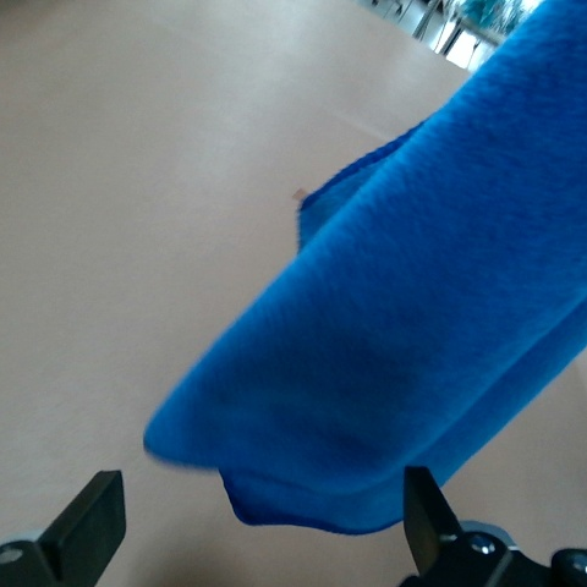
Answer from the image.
Does the cloth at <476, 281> appear on the left or right relative to the tool tip?
right
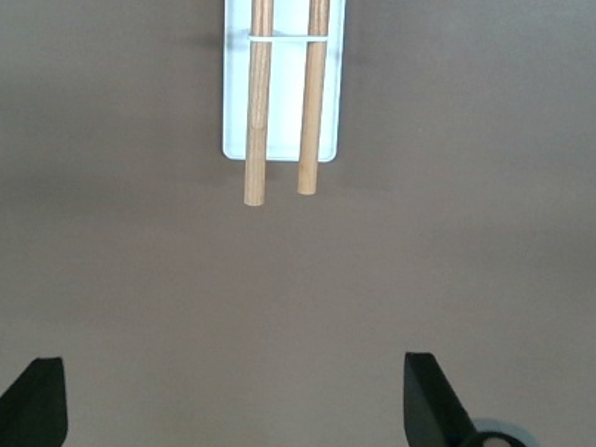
Does the rack at <287, 22> appear on the left or right relative to the tool tip?
right
